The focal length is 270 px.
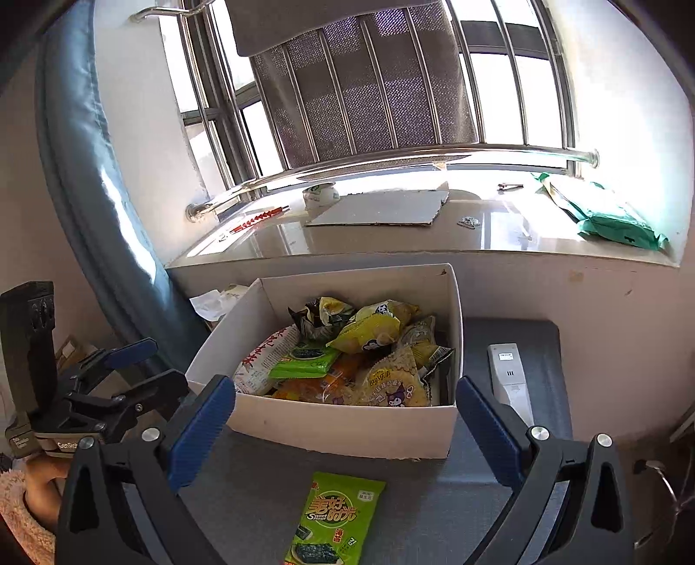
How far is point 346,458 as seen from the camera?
0.27 meters

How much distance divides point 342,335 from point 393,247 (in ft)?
0.52

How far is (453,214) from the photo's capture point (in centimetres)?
44.7

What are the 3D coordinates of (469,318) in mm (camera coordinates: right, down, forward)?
(205, 29, 397)

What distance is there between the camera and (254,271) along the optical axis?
0.51 m

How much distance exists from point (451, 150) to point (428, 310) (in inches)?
20.46

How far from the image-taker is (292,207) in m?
0.74

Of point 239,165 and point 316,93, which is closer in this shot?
point 316,93

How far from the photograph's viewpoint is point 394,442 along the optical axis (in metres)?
0.22

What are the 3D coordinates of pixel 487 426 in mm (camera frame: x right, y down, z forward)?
(51, 44, 77)

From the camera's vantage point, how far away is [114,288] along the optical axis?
500mm

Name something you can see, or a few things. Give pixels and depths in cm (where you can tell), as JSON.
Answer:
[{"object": "white cardboard box", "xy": [348, 424], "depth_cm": 21.2}, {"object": "white remote", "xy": [511, 378], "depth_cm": 26.8}, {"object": "blue curtain", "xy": [87, 174]}]

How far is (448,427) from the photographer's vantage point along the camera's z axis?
18.9cm

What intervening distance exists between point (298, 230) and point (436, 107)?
1.659 feet

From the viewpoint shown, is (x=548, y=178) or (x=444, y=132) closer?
(x=548, y=178)

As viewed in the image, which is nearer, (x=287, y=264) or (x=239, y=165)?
(x=287, y=264)

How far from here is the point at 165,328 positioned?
593 mm

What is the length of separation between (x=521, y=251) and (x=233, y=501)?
49.5cm
